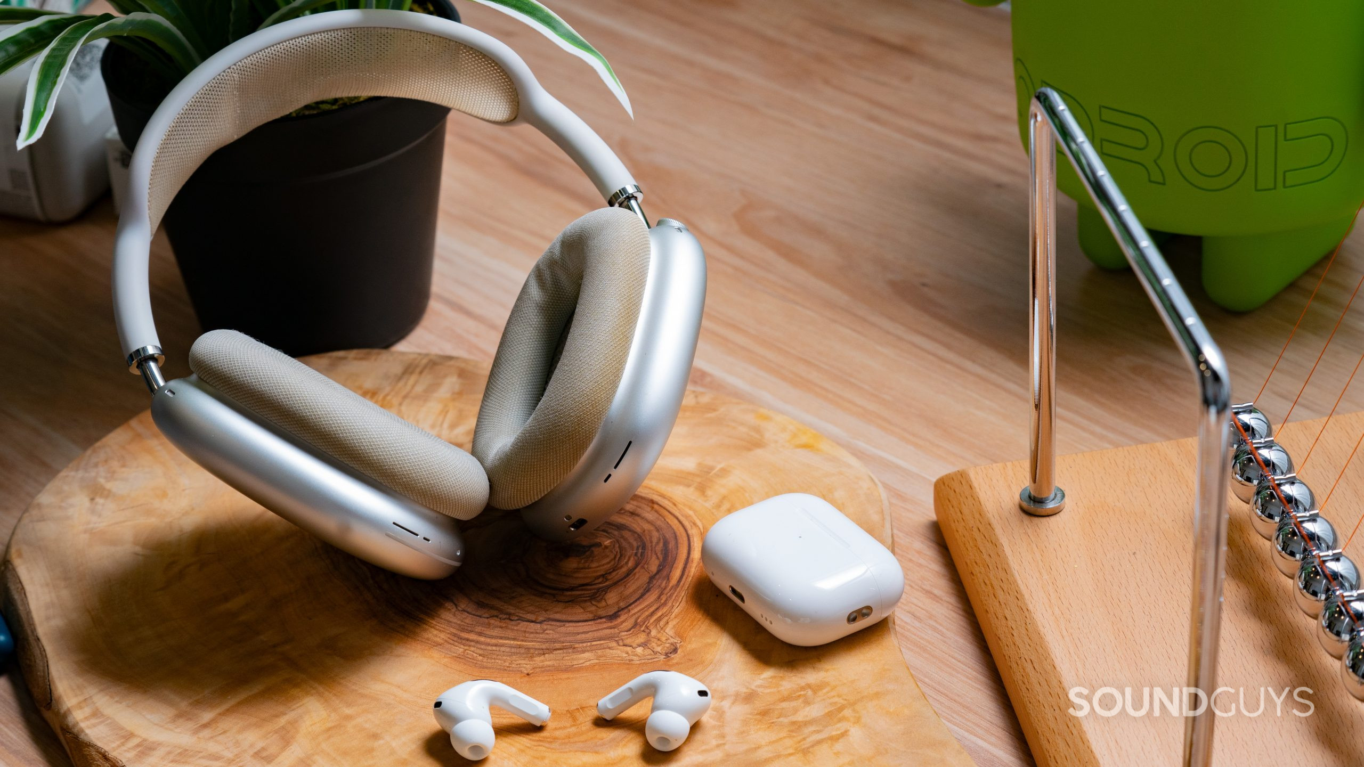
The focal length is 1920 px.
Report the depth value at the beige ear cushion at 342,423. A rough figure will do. 52 cm
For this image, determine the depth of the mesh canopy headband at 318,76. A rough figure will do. 60 cm
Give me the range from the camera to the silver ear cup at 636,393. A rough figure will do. 54 cm
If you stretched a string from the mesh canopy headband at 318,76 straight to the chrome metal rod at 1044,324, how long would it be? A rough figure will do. 24 cm
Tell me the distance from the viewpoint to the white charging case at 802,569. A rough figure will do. 56 cm
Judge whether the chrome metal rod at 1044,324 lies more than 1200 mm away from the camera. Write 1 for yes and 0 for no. 0
